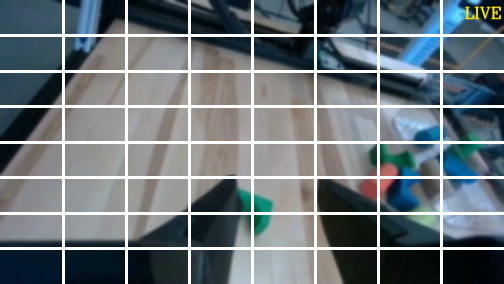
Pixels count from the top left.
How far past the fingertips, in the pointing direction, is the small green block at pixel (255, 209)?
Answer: 13.9 cm along the approach axis.
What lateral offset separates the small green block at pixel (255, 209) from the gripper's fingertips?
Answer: Probably 1.2 cm to the left.
